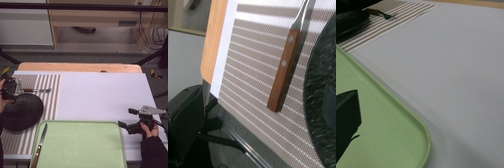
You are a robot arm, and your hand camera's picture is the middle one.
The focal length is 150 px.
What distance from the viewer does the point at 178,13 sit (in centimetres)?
111.8

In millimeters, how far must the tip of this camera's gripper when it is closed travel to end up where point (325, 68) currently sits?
63

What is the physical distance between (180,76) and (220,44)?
1077 mm

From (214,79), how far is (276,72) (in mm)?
145

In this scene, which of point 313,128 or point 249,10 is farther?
point 249,10

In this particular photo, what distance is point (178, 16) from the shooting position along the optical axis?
1.12 m

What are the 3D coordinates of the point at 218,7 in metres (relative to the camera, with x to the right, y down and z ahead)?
(-0.068, -0.158, 0.310)

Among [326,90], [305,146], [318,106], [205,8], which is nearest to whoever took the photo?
[326,90]

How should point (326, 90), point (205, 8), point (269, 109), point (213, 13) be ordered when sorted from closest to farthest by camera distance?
1. point (326, 90)
2. point (269, 109)
3. point (213, 13)
4. point (205, 8)

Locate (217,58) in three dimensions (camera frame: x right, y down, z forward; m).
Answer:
(-0.065, -0.048, 0.286)

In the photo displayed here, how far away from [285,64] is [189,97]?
11.8cm

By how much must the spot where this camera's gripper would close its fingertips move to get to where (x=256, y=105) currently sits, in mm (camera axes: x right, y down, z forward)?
(0, 23, 106)

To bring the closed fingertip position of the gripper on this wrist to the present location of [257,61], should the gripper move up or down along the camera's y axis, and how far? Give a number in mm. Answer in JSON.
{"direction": "up", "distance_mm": 39}

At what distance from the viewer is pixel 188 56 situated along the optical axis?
4.005 feet

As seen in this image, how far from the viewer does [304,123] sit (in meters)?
0.17

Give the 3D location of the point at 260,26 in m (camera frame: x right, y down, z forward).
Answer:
(0.012, -0.079, 0.211)

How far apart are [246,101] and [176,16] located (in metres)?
1.17

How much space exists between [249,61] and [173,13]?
1.15 m

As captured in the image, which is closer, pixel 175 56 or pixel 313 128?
pixel 313 128

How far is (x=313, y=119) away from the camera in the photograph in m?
0.14

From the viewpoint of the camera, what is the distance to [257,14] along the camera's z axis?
214 mm

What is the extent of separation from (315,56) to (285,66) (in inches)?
1.64

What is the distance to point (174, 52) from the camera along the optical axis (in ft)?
3.76

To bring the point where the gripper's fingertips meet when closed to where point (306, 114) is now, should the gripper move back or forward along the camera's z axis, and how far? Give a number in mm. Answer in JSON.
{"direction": "forward", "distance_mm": 30}

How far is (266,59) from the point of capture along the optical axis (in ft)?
0.67

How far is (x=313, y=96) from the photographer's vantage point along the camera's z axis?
13.9cm
